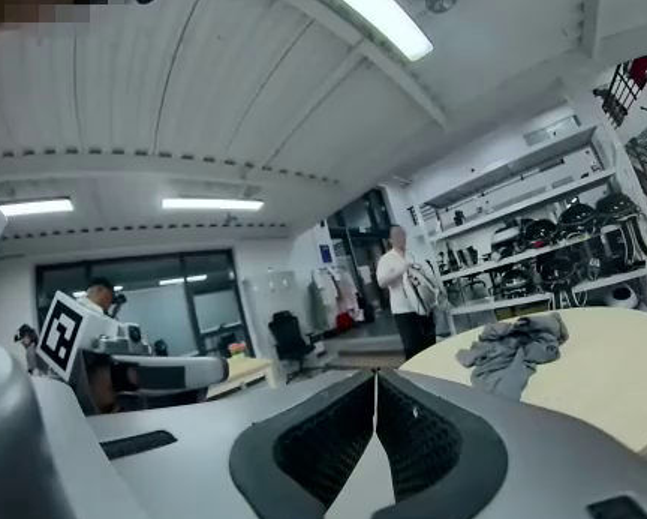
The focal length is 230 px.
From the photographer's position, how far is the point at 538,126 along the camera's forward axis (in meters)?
4.190

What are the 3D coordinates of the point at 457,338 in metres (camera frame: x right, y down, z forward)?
(0.652, 0.401, 0.951)

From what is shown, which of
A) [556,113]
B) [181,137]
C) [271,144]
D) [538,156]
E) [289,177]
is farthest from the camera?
[556,113]

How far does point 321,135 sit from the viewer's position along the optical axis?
7.806 feet

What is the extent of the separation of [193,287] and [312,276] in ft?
7.747

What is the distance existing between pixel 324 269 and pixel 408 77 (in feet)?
13.568

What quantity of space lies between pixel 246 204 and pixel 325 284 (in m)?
2.673

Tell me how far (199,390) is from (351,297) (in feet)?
17.134

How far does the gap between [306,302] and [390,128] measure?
367.9cm

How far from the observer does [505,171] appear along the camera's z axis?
1620mm

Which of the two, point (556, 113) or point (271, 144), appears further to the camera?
point (556, 113)

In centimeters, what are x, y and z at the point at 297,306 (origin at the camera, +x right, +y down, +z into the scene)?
(-50.1, 87.8, 421.3)

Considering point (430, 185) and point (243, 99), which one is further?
point (430, 185)

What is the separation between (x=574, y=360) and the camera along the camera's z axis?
34.6 cm

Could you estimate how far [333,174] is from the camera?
10.759 ft

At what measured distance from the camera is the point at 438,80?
5.493ft

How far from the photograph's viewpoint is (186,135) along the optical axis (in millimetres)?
1906

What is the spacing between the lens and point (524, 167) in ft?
5.044

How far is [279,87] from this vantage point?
165.1cm

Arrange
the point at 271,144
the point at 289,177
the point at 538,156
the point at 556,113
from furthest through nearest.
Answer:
1. the point at 556,113
2. the point at 289,177
3. the point at 271,144
4. the point at 538,156

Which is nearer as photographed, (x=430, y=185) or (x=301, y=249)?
(x=301, y=249)

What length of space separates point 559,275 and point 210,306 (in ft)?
16.049

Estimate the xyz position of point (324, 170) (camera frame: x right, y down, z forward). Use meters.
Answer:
(-0.017, -1.272, 3.120)
